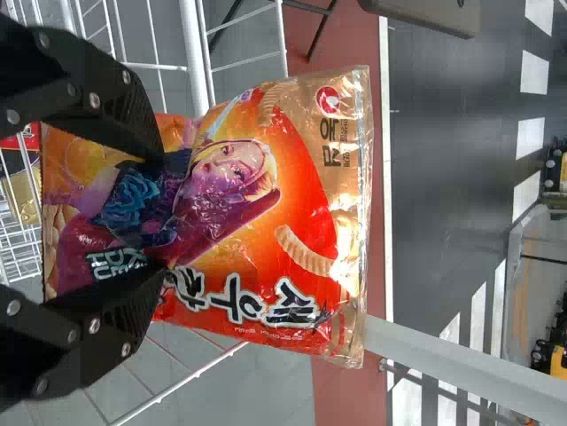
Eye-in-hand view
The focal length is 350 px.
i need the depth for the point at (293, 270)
0.171 m.
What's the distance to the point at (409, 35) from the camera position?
2.359 m.
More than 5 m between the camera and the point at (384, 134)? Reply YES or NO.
NO.
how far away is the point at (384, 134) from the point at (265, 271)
2.274 m.
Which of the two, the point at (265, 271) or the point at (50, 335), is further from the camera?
The point at (265, 271).
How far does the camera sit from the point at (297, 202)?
0.173 m.
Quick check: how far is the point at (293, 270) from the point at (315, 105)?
0.083 m.
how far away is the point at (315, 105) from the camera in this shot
0.176 m.
